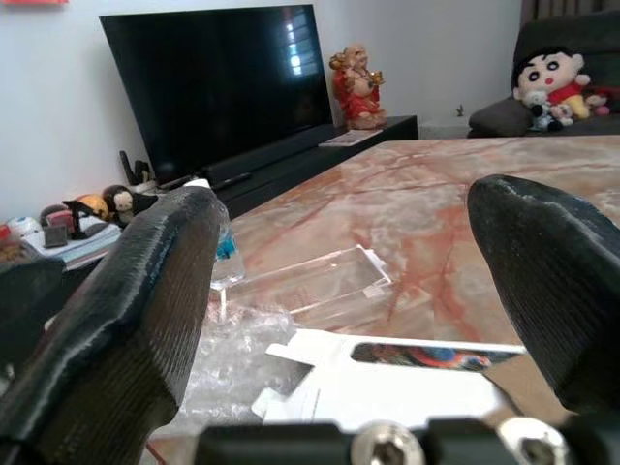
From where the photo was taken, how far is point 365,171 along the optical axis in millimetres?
821

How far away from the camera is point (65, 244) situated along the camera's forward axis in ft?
3.555

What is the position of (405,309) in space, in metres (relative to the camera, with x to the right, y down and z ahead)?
(0.095, 0.081, 0.378)

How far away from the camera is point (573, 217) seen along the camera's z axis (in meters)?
0.067

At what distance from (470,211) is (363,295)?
31.9 centimetres

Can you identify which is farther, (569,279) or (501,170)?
(501,170)

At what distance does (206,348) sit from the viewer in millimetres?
318

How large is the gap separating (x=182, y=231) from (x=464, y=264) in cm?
40.7

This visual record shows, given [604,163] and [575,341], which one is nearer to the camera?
[575,341]

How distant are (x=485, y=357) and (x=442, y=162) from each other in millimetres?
567

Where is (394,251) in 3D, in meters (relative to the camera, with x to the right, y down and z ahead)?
(0.109, 0.031, 0.486)

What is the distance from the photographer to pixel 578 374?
0.215 ft

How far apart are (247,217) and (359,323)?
1.297ft

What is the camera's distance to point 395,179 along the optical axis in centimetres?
73.4

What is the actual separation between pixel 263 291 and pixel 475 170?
45.5 centimetres

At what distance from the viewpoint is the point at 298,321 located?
396 millimetres

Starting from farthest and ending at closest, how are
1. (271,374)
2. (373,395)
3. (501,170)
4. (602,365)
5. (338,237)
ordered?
(501,170) → (338,237) → (271,374) → (373,395) → (602,365)

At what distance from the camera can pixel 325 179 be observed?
0.832 metres

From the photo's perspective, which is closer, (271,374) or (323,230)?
(271,374)

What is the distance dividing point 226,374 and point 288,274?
202 millimetres

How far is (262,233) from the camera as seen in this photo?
62.9cm

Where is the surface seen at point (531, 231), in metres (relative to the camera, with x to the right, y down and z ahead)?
(0.042, 0.001, 0.073)

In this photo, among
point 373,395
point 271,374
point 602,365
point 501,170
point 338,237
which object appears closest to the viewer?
point 602,365
